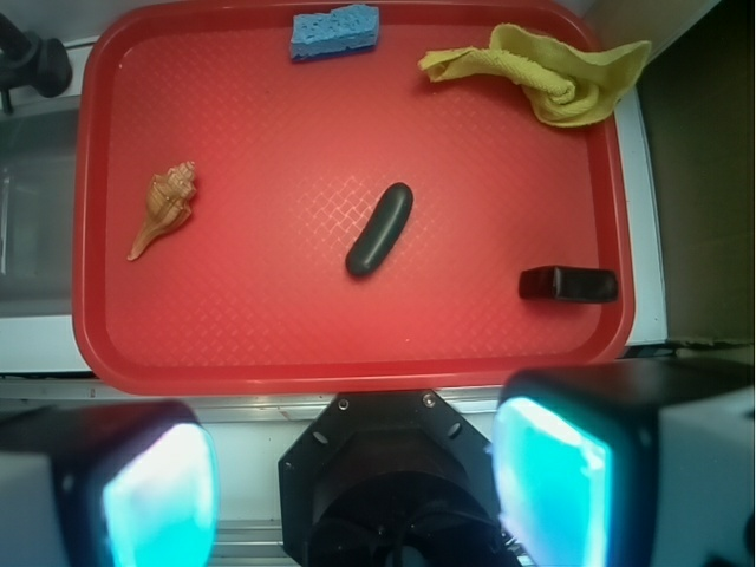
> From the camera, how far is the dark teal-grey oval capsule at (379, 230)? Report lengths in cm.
26.7
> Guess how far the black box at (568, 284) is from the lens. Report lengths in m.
0.242
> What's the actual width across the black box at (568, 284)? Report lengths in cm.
2.3
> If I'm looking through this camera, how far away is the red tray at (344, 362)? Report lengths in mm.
280
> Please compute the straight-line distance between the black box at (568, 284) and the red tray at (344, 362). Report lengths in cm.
15.8
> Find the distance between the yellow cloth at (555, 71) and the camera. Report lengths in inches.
10.5
